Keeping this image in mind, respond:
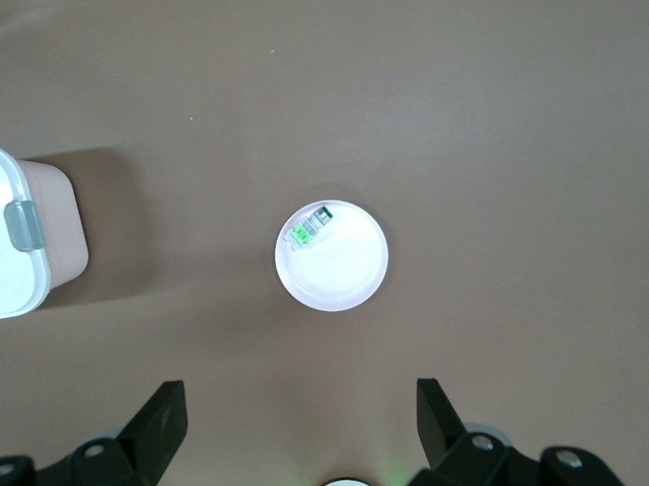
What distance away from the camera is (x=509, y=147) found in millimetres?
620

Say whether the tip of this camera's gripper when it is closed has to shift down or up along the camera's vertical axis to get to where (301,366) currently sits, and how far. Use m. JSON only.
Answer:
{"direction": "down", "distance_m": 0.155}

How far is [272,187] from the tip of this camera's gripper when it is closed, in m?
0.512

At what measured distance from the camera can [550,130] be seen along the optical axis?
61.3 centimetres

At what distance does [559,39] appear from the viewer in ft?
1.943

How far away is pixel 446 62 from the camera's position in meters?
0.604

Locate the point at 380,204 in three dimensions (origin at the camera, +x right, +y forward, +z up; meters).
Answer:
(0.088, 0.642, 0.066)

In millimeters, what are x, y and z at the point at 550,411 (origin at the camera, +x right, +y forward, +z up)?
(395, 687, -296)

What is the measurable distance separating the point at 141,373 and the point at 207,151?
41.7cm

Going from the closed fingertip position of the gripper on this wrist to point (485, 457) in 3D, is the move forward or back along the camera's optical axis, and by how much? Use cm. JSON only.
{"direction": "back", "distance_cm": 6.6}

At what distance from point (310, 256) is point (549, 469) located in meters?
0.573

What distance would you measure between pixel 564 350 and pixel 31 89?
99.2 centimetres

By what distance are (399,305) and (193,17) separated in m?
0.570

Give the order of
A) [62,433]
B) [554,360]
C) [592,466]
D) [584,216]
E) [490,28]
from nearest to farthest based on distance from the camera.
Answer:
[592,466] < [490,28] < [584,216] < [554,360] < [62,433]

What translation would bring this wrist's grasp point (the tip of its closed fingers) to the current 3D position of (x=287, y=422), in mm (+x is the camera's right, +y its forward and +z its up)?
(-60, 547, -265)

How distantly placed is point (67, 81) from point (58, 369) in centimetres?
50.6

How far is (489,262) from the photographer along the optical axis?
2.133ft

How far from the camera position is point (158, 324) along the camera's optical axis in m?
0.691

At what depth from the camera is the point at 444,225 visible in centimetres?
64.4

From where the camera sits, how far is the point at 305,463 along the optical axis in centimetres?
72.2

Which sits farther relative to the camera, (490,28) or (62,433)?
(62,433)

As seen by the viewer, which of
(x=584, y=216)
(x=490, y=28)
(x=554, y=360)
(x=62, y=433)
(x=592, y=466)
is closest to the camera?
(x=592, y=466)

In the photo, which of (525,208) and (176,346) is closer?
(525,208)

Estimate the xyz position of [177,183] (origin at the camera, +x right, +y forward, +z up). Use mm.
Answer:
(-247, 651, 101)

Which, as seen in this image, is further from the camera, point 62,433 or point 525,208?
point 62,433

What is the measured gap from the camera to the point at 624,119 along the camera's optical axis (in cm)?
60.6

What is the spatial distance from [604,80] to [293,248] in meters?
0.552
